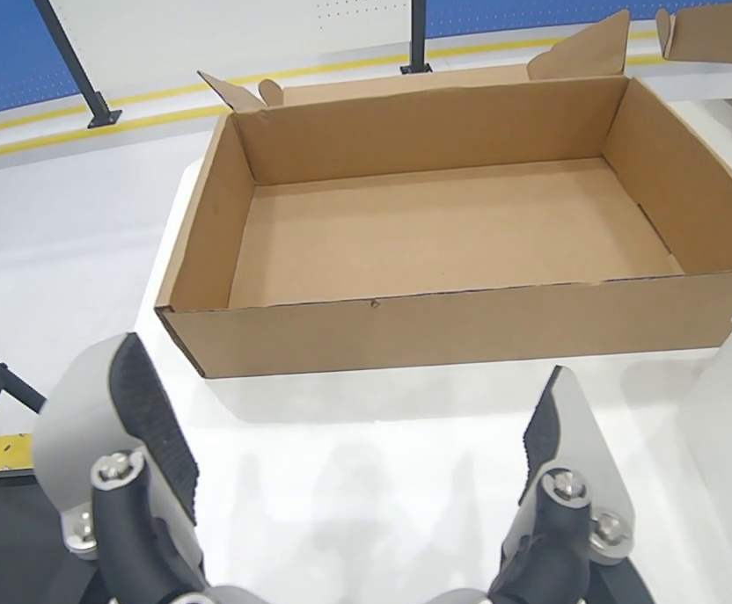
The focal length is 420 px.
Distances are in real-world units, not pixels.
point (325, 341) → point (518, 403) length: 11.3cm
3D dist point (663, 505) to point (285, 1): 214.5cm
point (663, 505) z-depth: 20.3cm
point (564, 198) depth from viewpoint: 35.8cm
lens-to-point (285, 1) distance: 180.7cm
